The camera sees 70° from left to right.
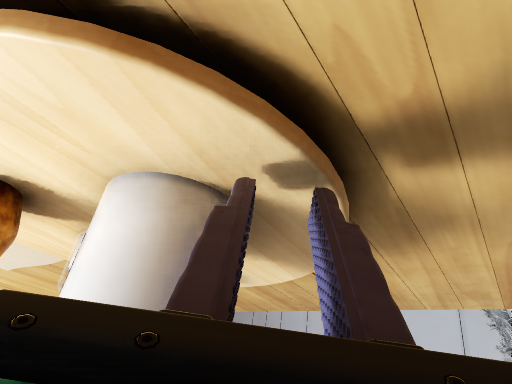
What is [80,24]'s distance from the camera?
157mm

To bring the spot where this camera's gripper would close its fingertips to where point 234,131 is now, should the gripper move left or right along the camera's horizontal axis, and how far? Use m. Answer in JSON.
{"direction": "left", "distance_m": 0.026}

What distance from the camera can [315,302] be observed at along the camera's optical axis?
0.575m

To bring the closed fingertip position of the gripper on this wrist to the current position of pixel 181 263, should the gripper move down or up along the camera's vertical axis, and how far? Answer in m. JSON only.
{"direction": "down", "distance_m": 0.034}

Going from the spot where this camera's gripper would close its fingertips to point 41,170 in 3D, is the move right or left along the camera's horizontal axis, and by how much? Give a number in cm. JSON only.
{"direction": "left", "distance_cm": 16.1}

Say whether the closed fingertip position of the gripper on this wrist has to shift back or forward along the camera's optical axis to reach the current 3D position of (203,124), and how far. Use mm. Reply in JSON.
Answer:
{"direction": "back", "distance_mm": 22}

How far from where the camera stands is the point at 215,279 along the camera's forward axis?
0.108 meters

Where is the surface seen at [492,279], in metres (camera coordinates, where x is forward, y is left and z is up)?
(0.398, -0.256, -0.095)

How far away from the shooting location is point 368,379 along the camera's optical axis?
0.220 feet

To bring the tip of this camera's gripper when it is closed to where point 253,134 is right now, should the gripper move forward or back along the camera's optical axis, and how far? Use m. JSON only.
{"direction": "back", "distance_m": 0.021}

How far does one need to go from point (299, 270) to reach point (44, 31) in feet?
0.916

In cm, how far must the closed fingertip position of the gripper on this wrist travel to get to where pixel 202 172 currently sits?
5.4

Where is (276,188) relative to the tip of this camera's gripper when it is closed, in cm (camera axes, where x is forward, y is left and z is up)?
(2.1, 0.2, 0.8)

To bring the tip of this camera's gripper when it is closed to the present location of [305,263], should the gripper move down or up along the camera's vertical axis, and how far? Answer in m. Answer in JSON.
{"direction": "down", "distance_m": 0.059}

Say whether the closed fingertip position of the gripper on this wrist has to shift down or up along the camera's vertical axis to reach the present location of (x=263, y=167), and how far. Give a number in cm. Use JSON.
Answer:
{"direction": "up", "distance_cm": 2.0}

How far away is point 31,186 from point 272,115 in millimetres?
200

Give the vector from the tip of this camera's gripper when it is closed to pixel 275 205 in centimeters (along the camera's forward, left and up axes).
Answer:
(4.1, 0.2, -0.3)

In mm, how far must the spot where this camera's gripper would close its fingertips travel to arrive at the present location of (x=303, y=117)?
54

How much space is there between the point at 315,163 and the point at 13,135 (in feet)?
0.584

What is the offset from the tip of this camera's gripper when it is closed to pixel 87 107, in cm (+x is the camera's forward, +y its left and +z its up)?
(-2.2, 10.0, 4.9)
